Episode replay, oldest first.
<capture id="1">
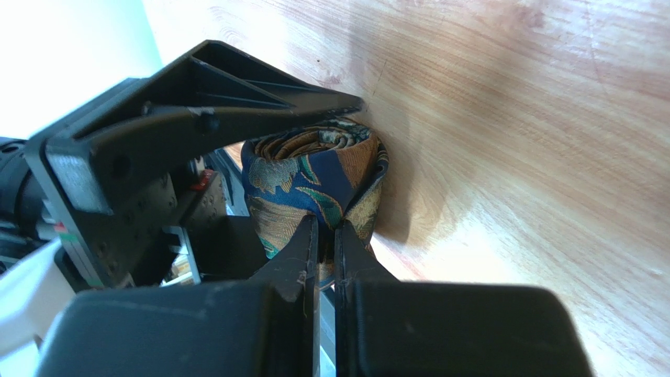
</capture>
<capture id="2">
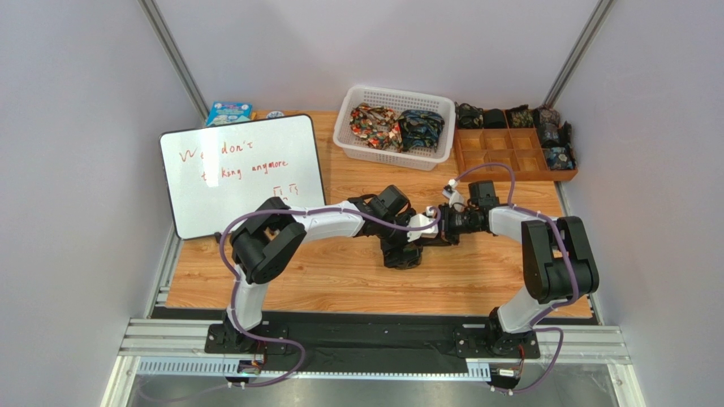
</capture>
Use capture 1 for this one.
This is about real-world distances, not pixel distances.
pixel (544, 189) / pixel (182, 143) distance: 4.7 in
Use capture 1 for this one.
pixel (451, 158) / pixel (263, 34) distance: 6.8 in
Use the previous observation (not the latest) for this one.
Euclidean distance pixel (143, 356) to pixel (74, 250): 4.1 in
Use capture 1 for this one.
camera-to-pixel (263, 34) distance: 9.4 in
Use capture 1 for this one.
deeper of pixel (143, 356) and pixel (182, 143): pixel (182, 143)
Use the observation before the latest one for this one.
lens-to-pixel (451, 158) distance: 5.4 in
